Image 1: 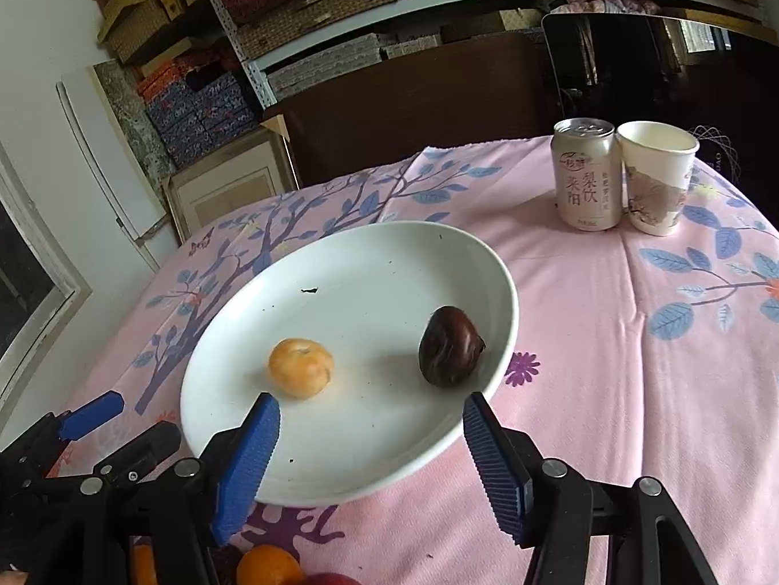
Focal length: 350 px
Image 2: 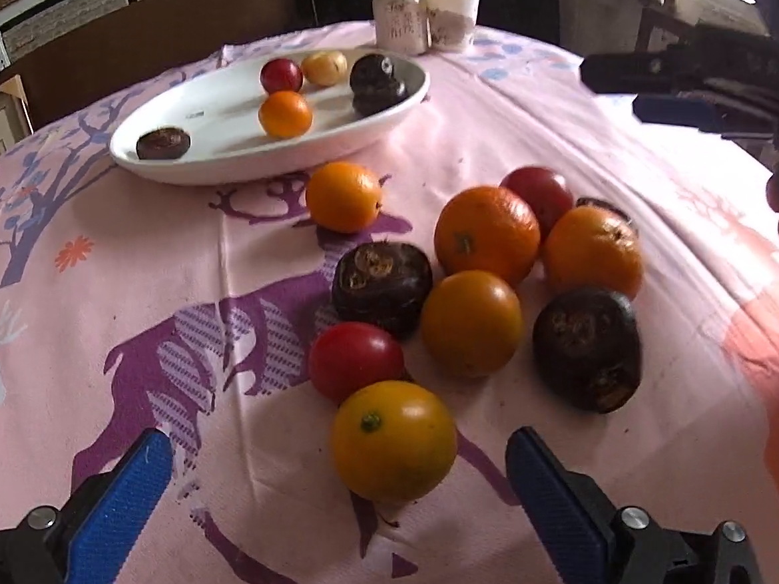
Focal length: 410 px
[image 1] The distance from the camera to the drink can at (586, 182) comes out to 233 millimeters.
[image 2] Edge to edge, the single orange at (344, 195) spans 36 millimeters.
